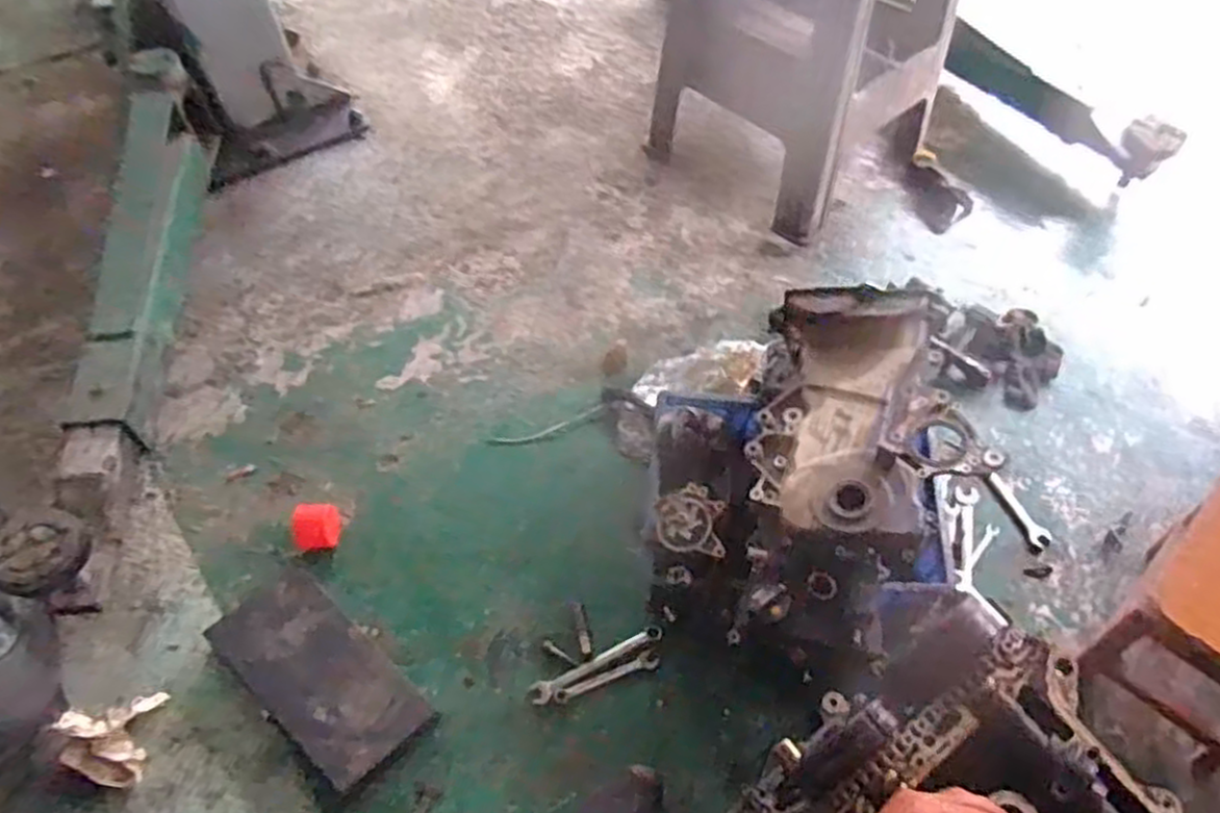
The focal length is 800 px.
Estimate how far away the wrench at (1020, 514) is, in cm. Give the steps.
Edge pixels: (986, 476), (1046, 550)
Actual span across the line of sight ~ 15.9 cm
Span in the image = sqrt((1046 - 986)**2 + (550 - 476)**2) = 95 px
Distance from the camera = focal length * actual span / span in the image = 800 * 15.9 / 95 = 133.9 cm
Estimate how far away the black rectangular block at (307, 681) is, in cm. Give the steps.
Edge pixels: (248, 593), (391, 761)
Actual span across the line of sight ~ 30.5 cm
Span in the image = sqrt((391 - 248)**2 + (761 - 593)**2) = 221 px
Distance from the camera = focal length * actual span / span in the image = 800 * 30.5 / 221 = 110.4 cm
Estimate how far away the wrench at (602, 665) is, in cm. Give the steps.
Edge pixels: (530, 702), (661, 638)
Actual span across the line of sight ~ 21.1 cm
Span in the image = sqrt((661 - 530)**2 + (702 - 638)**2) = 146 px
Distance from the camera = focal length * actual span / span in the image = 800 * 21.1 / 146 = 115.6 cm
